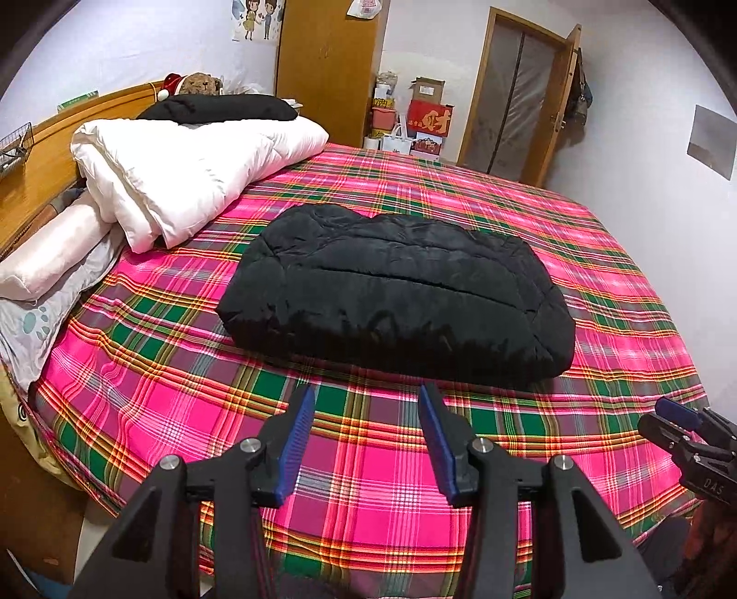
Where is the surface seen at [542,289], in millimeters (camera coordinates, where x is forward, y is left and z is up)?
(366, -270, 41)

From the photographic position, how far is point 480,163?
2.64m

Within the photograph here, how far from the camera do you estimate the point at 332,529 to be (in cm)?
21.1

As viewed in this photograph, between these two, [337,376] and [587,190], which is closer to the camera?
[337,376]

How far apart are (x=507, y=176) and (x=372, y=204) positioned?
2916 millimetres

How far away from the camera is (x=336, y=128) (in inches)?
78.25

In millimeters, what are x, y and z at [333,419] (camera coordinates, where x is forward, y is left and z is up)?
(298, 35, -116)

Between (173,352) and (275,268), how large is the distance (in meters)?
0.19

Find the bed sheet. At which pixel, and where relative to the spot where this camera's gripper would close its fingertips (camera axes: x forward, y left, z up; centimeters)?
[378, 461], offset (13.9, -1.5, -11.8)

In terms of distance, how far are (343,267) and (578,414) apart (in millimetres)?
406

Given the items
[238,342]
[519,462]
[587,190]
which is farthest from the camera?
[587,190]

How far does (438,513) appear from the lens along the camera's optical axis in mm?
231

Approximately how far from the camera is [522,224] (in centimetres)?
77.1

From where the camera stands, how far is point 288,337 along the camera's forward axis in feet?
0.99

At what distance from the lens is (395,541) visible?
0.21 metres

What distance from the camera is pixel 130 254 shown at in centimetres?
44.6

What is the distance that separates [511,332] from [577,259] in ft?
2.03

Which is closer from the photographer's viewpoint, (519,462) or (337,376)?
(519,462)

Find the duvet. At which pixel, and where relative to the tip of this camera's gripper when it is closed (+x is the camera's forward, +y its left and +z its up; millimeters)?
(184, 166), offset (332, 394, 362)

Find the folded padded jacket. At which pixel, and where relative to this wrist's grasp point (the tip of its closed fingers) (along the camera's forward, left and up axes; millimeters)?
[396,295], offset (173, -35, 57)
